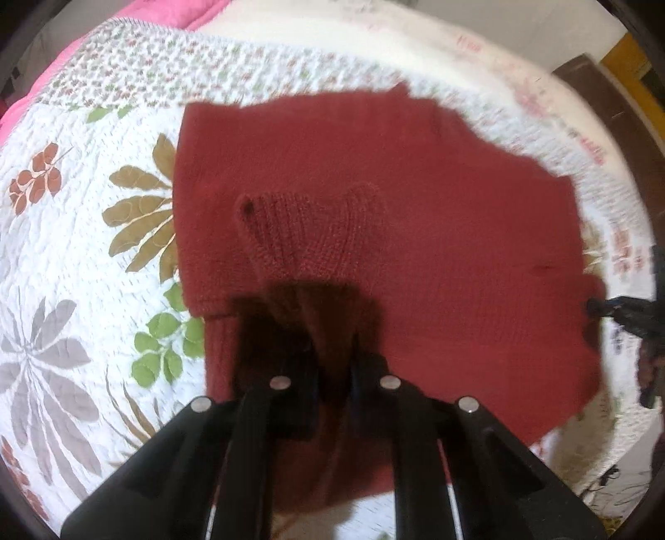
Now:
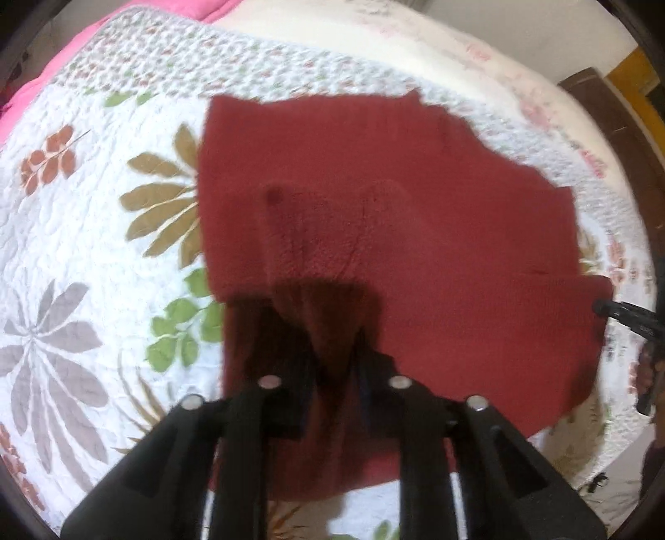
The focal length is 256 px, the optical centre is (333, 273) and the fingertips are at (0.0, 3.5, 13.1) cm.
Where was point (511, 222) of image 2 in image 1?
[508, 216]
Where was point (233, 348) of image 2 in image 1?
[216, 362]
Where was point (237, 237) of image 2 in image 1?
[217, 246]
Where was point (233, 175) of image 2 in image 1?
[210, 183]
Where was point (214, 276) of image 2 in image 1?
[193, 288]
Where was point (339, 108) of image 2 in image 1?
[322, 106]
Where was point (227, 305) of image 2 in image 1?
[207, 319]
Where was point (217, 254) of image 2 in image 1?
[195, 266]
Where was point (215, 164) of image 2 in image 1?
[191, 173]
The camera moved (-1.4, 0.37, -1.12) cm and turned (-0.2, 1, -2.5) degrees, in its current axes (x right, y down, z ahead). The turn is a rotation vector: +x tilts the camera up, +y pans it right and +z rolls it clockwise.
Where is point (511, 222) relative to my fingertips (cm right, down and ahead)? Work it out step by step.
Same point in image 1: (508, 216)
Lens distortion: too large to triangulate
Depth ≈ 24.6 cm
Right of the camera ≈ 21.1 cm
Down from the camera ≈ -6.0 cm
From the fingertips = (right, down, depth) − fingertips = (21.1, -6.0, 24.6) − (0.0, 3.5, 13.1) = (21.1, -9.5, 11.5) cm
Between the fingers? no
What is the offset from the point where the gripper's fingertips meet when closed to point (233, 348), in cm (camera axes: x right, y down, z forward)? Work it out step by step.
Same point in image 1: (216, 362)
Lens distortion: too large to triangulate
Depth ≈ 14.1 cm
Right of the camera ≈ -6.1 cm
Down from the camera ≈ 4.5 cm
From the fingertips = (right, down, depth) − fingertips = (-6.1, 4.5, 14.1) − (0.0, 3.5, 13.1) = (-6.1, 1.0, 1.0) cm
Between the fingers? no
